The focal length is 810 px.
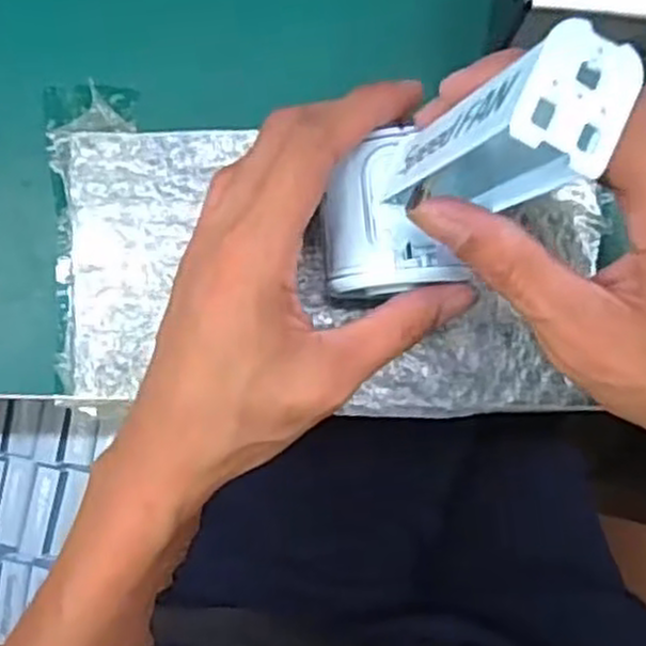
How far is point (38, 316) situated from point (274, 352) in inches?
5.22

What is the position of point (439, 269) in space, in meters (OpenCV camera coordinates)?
(0.040, -0.018, 0.300)

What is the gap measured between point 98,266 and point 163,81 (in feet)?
0.289

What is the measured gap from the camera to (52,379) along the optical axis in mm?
357

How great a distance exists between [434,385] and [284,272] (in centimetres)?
9.9

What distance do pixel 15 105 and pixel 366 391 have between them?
204 mm

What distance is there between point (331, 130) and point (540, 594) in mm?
378

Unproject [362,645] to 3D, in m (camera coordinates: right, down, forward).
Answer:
(0.022, 0.192, 0.474)

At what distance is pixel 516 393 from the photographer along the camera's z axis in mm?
353

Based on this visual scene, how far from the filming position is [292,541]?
480 mm

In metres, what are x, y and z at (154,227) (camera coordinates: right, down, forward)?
(-0.075, -0.041, 0.352)

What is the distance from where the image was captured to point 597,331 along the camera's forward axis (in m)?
0.253

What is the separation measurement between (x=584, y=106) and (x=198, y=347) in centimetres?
14.6

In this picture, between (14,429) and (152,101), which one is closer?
(152,101)

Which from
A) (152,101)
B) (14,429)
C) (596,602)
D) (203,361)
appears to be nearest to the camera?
(203,361)

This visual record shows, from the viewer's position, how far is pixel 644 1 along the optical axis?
0.918ft

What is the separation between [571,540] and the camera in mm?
539

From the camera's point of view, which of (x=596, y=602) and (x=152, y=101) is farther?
(x=596, y=602)

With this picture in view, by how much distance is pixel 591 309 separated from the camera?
10.01 inches

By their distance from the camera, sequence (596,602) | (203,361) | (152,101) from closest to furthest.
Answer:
(203,361)
(152,101)
(596,602)

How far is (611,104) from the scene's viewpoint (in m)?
0.205

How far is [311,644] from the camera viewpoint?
1.547 feet

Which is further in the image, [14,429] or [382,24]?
[14,429]
